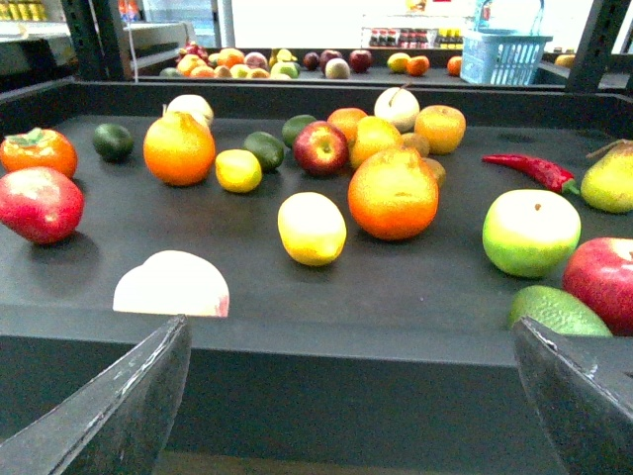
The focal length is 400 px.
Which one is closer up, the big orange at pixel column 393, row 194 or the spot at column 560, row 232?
The spot at column 560, row 232.
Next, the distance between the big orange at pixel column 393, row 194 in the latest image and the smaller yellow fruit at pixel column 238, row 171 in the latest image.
23 cm.
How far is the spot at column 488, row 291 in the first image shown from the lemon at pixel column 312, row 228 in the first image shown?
17 cm.
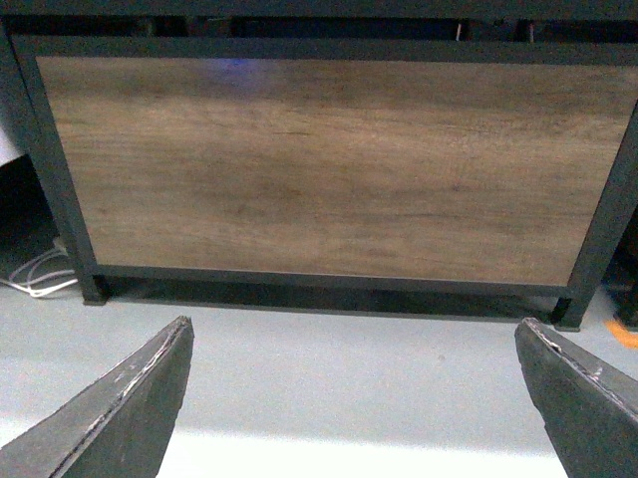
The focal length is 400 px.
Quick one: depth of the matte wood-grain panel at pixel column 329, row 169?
66 cm.
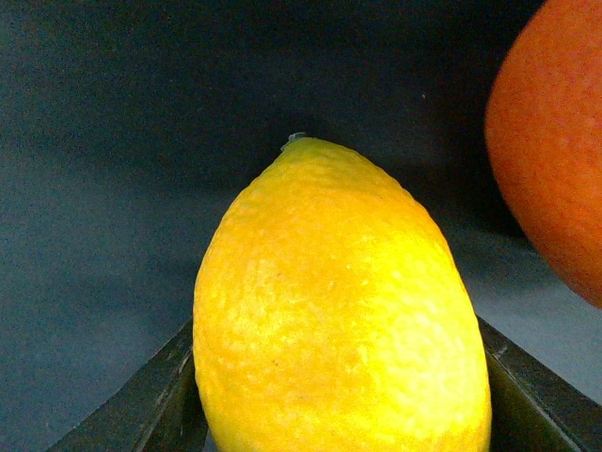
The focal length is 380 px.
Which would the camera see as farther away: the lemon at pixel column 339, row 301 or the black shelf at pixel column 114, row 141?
The black shelf.
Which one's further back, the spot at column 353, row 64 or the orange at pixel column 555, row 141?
The spot at column 353, row 64.
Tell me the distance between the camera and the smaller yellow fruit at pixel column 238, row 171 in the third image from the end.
53 cm.
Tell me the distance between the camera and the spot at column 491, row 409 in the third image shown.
8 cm.
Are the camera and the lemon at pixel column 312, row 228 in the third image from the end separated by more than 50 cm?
No.
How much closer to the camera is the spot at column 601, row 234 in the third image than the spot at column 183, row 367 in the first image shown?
3 cm.
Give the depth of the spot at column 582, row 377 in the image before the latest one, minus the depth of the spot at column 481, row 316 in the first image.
-25 cm.
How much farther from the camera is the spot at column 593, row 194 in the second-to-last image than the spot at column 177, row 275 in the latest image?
54 cm.
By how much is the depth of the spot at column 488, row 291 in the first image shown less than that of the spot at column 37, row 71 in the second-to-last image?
25 cm.
